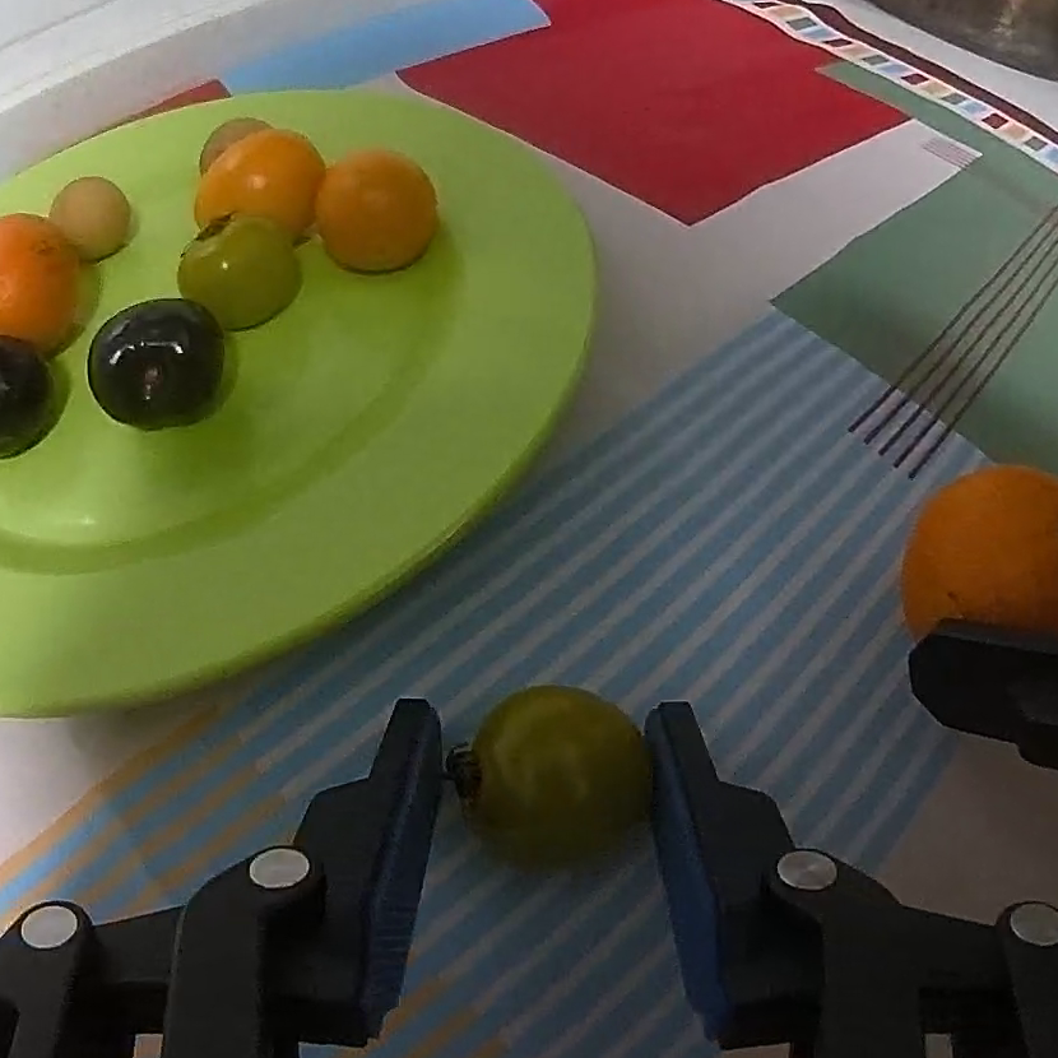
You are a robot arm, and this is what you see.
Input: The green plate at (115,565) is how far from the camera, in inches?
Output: Its depth is about 5.3 inches.
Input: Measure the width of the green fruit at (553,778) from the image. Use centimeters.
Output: 2.7 centimeters or so.
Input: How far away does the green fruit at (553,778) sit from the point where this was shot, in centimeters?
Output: About 10.5 centimeters.
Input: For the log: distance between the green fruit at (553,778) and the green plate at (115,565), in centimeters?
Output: Approximately 9.4 centimeters.
